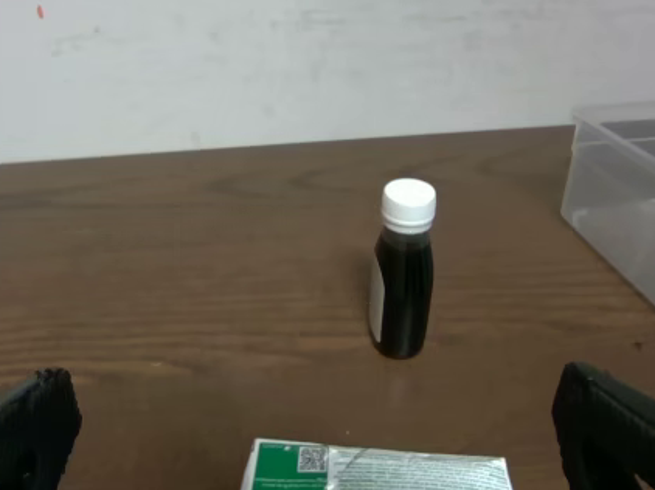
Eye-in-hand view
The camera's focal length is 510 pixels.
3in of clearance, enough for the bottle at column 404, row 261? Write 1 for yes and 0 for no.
1
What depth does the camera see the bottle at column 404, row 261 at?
28.9cm.
